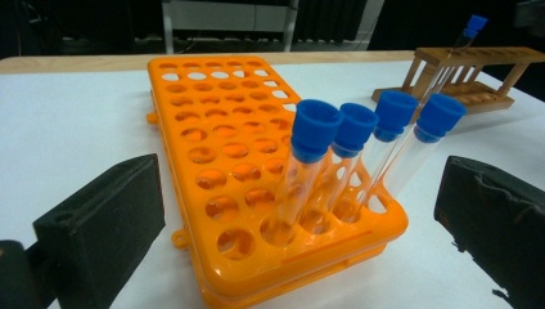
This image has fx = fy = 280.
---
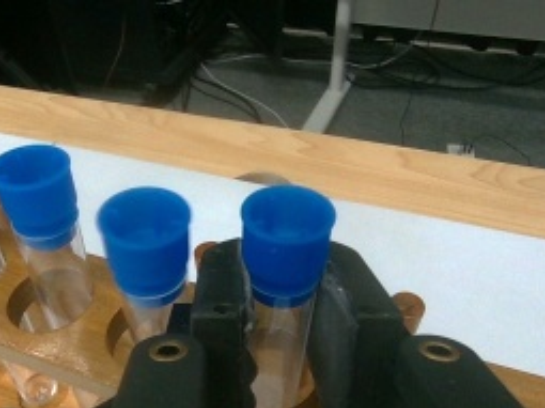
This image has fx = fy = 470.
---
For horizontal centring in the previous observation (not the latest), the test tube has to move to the left.
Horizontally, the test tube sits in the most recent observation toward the left.
